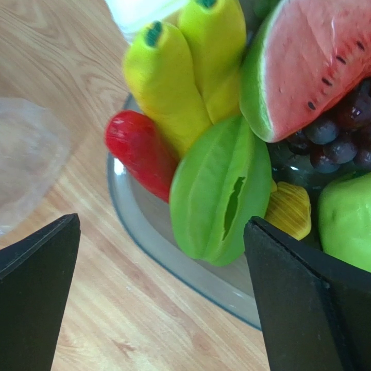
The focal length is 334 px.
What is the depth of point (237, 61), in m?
0.18
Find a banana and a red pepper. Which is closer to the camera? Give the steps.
Banana: pixel (183, 69), depth ~ 15.9 cm
Red pepper: pixel (141, 151), depth ~ 20.0 cm
Compare the depths: 15.9 < 20.0
Answer: banana
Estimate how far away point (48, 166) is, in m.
0.33
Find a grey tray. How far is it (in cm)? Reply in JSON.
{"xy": [160, 231], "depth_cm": 23.2}
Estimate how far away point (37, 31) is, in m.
0.32
